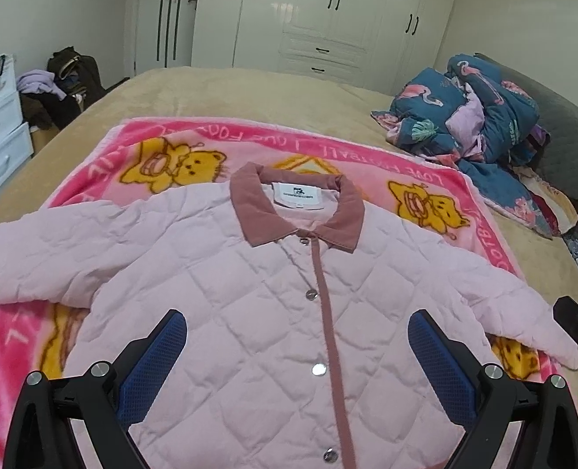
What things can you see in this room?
Jacket, cartoon blanket, floral bedding, white cabinets, dark backpack, gripper fingers
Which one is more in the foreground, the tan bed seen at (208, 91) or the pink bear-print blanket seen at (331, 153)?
the pink bear-print blanket
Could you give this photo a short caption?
Garment laid out in a bedroom
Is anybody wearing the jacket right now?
No, nobody is.
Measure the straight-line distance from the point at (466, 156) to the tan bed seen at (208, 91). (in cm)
105.8 cm
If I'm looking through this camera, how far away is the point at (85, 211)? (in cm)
33.1 cm
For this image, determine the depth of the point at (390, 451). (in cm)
19.7 cm
